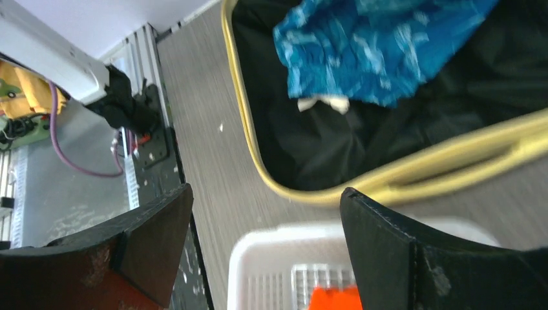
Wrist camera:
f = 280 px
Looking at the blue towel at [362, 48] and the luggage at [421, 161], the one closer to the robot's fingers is the luggage.
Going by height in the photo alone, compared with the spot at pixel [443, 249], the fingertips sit higher.
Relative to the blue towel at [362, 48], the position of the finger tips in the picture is lower.
